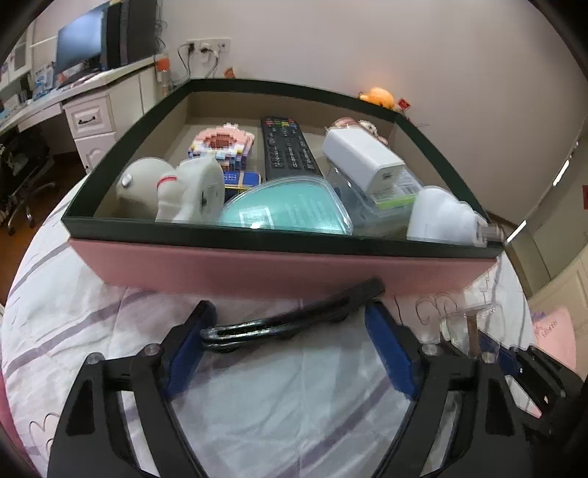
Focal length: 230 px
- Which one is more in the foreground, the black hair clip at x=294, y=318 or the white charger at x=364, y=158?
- the black hair clip
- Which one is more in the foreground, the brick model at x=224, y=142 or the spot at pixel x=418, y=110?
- the brick model at x=224, y=142
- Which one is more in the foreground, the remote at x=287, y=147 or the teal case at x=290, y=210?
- the teal case
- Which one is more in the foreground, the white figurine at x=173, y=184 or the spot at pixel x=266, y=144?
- the white figurine at x=173, y=184
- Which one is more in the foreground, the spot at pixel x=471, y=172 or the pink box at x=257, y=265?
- the pink box at x=257, y=265
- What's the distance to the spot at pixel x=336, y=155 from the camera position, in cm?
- 14.9 cm
